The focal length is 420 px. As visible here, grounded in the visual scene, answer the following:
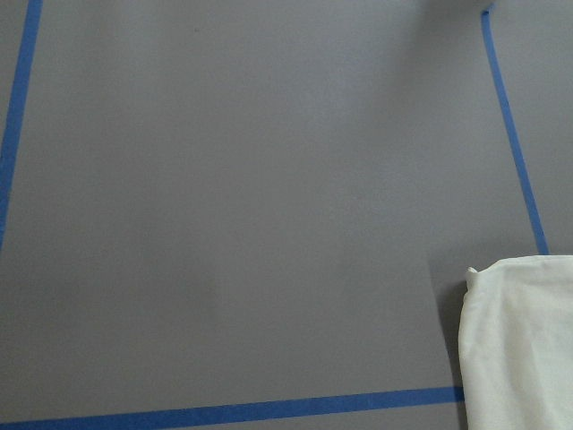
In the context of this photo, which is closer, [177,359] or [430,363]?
[177,359]

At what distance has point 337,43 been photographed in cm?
36.1

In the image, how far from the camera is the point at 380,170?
0.329 metres

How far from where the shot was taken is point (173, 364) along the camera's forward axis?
25.3 centimetres

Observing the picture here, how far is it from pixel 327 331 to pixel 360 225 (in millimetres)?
82

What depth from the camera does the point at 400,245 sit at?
31.2cm

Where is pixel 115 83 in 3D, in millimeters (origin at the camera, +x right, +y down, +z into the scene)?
(-125, -98, 305)

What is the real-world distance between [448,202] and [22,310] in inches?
12.03

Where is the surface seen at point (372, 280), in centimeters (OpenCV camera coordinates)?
(6.1, 4.5, 29.8)

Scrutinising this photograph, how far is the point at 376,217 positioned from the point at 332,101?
0.102m

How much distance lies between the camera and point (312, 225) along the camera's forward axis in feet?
0.989

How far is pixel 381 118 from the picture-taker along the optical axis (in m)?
0.346

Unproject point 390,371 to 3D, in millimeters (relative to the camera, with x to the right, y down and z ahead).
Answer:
(70, 103, 280)

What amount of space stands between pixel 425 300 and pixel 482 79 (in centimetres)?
22.0

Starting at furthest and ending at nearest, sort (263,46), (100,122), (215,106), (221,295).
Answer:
(263,46), (215,106), (100,122), (221,295)

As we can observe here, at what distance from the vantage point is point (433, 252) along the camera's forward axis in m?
0.316

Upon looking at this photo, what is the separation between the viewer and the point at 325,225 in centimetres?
30.4

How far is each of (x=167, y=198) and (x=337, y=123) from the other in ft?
0.478

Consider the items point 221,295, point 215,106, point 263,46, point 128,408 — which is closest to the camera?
point 128,408

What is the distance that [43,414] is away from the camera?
0.755ft

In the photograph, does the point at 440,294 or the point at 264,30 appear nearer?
the point at 440,294

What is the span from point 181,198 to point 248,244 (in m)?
0.056

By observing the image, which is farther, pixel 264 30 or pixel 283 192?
pixel 264 30
